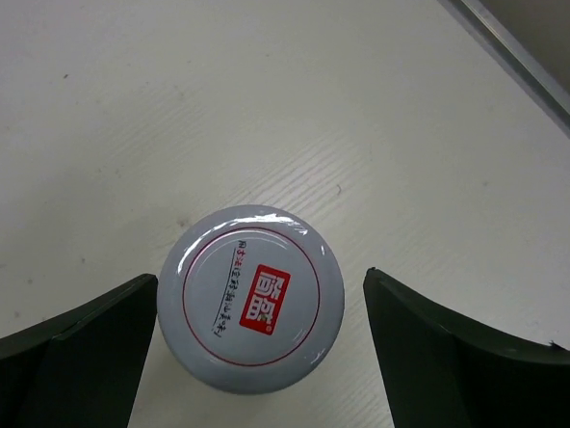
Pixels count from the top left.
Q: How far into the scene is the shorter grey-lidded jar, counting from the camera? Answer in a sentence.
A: The z-distance from the camera to the shorter grey-lidded jar is 4.8 in.
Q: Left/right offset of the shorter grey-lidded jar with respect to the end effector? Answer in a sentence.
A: Centering the tool tip on the shorter grey-lidded jar calls for a sideways translation of 0.1 in left.
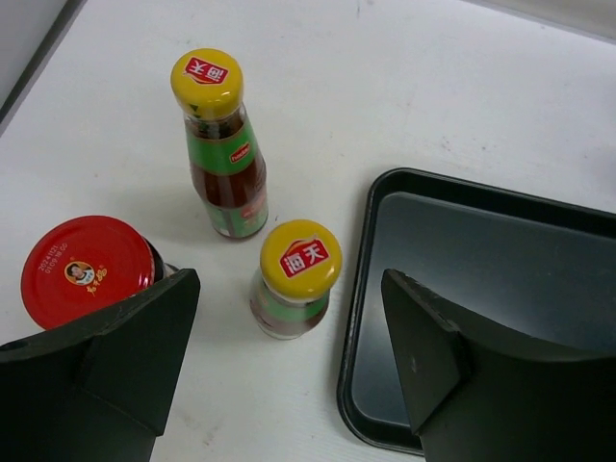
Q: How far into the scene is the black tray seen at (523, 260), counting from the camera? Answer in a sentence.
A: The z-distance from the camera to the black tray is 14.2 in.
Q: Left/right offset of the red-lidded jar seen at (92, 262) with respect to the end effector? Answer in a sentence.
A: Centering the tool tip on the red-lidded jar seen at (92, 262) calls for a sideways translation of 4.1 in left.
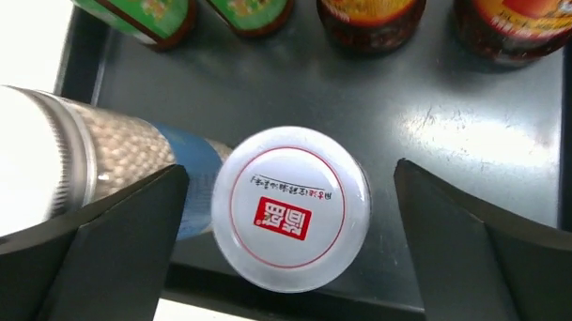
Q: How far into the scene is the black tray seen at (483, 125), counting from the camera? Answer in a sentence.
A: The z-distance from the camera to the black tray seen at (483, 125) is 8.5 in.
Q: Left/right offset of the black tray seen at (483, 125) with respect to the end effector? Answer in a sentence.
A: Centering the tool tip on the black tray seen at (483, 125) calls for a sideways translation of 4.4 in right.
